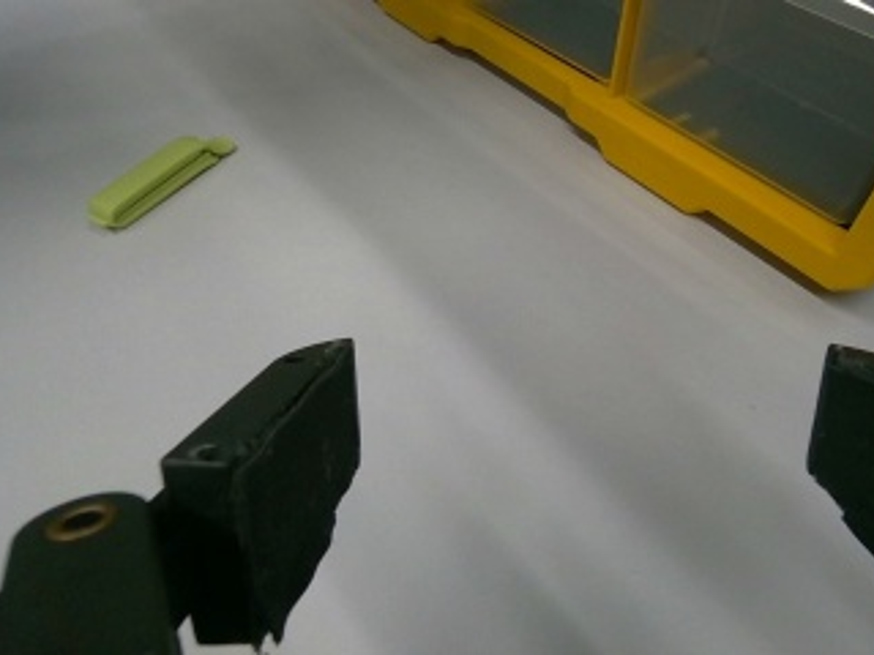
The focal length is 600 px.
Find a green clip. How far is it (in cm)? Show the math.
Position in the image: (159, 184)
Edge pixels: (145, 158), (171, 194)
Size in pixels = √((171 − 145)² + (194 − 158)²) = 44 px
True size ≈ 1.7 cm
Depth = focal length × true size / size in pixels = 600 × 1.7 / 44 = 23.2 cm
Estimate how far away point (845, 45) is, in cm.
18.5
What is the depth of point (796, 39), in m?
0.197
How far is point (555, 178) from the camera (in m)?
0.268
